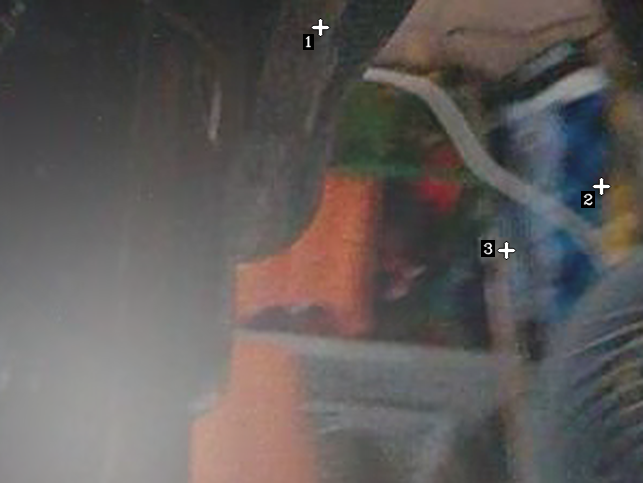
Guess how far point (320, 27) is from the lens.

2.5 inches

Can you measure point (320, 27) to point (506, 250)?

36.0 inches

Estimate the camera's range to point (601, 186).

39.5 inches

